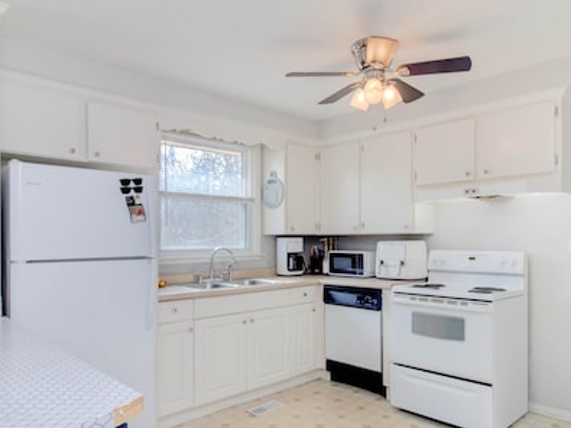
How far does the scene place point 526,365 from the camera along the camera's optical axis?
10.1 ft

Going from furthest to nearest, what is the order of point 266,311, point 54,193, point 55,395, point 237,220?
point 237,220, point 266,311, point 54,193, point 55,395

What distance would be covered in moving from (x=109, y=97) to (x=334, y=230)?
2.09 metres

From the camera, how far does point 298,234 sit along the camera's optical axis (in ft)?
14.0

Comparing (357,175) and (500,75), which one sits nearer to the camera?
(500,75)

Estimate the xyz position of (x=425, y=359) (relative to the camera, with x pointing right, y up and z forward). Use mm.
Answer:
(935, -968, 3013)

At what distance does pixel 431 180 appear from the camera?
349cm

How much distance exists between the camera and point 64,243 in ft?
8.12

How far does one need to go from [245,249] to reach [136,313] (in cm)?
155

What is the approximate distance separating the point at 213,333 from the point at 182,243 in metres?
0.89

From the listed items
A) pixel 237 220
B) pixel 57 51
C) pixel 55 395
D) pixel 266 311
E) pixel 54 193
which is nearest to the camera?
pixel 55 395

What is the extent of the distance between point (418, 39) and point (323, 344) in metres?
2.43

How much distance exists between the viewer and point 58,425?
915 millimetres

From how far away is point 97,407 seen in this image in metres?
1.00

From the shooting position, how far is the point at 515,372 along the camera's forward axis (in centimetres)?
290

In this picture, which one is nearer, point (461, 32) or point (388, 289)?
point (461, 32)

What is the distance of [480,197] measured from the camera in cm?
328

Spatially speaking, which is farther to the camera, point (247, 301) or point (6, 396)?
point (247, 301)

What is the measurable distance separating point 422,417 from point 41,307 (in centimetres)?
241

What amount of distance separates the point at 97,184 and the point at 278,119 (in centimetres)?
194

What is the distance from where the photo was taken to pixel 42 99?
9.37 ft

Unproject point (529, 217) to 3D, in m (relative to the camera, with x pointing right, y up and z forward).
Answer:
(1.72, -0.03, 3.21)

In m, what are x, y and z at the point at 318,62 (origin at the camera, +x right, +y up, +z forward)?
(0.21, 0.93, 3.01)
